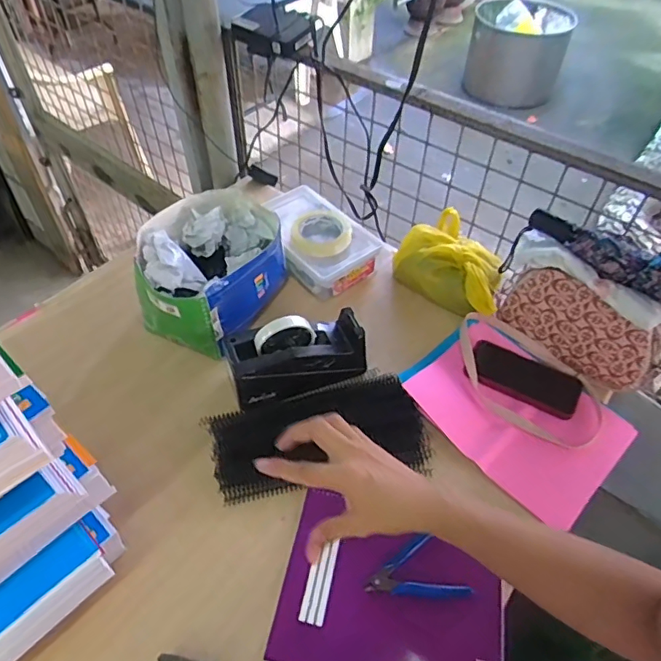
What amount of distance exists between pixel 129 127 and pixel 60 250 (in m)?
1.23

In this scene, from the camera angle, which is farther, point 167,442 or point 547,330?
point 547,330

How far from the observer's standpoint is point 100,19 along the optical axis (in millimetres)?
1199

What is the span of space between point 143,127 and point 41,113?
2.608 feet

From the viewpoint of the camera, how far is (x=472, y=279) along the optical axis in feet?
2.82

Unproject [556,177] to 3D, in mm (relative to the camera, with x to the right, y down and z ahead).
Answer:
(339, -230, 785)

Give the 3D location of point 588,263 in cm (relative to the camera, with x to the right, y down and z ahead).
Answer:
(37.5, -9.8, 76.0)

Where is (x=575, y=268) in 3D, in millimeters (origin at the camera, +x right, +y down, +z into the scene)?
(358, -90, 764)

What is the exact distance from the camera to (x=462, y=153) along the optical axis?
33.68 inches

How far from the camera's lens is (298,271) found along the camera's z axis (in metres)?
0.94

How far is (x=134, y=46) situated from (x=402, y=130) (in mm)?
659

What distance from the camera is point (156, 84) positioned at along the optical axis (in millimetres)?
1167

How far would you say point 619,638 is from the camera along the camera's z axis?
41.4 centimetres

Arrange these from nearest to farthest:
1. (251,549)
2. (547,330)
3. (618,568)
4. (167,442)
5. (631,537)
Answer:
1. (618,568)
2. (251,549)
3. (167,442)
4. (547,330)
5. (631,537)

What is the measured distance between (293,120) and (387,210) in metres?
0.27

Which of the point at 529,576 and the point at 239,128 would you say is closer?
the point at 529,576

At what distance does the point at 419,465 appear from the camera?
2.380 feet

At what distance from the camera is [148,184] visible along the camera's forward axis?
60.44 inches

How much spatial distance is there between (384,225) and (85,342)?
596 mm

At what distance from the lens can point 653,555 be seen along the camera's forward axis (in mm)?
1085

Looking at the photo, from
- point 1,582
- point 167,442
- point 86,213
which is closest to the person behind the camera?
point 1,582

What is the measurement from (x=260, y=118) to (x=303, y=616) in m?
0.94

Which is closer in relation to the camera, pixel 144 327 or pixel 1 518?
pixel 1 518
